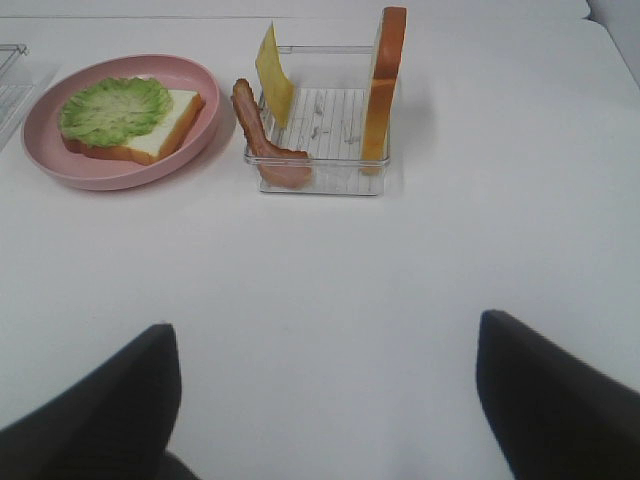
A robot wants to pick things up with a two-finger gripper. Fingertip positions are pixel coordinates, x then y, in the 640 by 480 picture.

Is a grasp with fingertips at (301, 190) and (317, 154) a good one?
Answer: Yes

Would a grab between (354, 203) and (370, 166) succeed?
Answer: No

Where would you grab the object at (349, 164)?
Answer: [[298, 193], [321, 154]]

